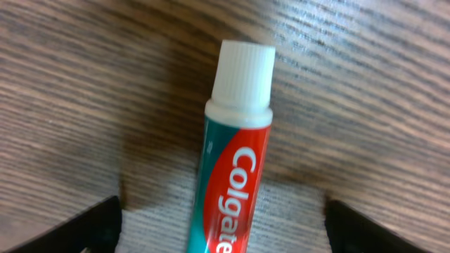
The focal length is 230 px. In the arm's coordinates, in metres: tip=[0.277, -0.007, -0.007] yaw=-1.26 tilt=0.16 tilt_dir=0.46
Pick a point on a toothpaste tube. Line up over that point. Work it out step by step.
Toothpaste tube: at (238, 112)
Where the gripper would land: (223, 207)
Offset right in the image ≈ 0.004 m
Offset up in the image ≈ 0.046 m
Image right, in the arm's axes = (cos(yaw), sin(yaw)) = (cos(-1.26), sin(-1.26)) = (0.306, -0.952)
Image up, in the arm's axes = (-sin(yaw), cos(yaw)) = (0.952, 0.306)
Move = offset right × image right + offset up × image up = 0.004 × (0.306, -0.952) + 0.046 × (0.952, 0.306) = (0.045, 0.010) m
Goal = tip + move = (0.277, -0.007) + (0.045, 0.010) = (0.322, 0.003) m
Length of the move = √(0.045² + 0.010²) = 0.046 m
Lined up to begin with (within 0.02 m)? 0.046 ≥ 0.02, so no
